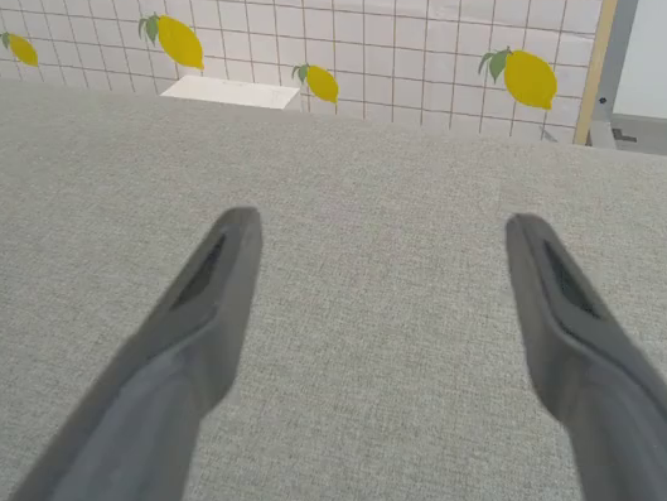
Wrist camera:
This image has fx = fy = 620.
20 cm: is the spot at <576, 176> farther than that from the camera? yes
I need to know which is nearer the camera, the spot at <78, 53> or the spot at <334, 299>. Looking at the spot at <78, 53> and the spot at <334, 299>, the camera sits closer to the spot at <334, 299>.
does the spot at <646, 434> exceed 4 cm in distance from the camera yes
i need the depth for the spot at <110, 317> The spot at <110, 317> sits 31.1 cm from the camera.
Estimate the distance from the camera to the spot at <354, 437>. In this image, the depth of the spot at <354, 437> is roughly 25.7 cm.
From where this photo was taken, how far away is the spot at <499, 478>? From where the picture was taken, the spot at <499, 478> is about 24.1 cm away.
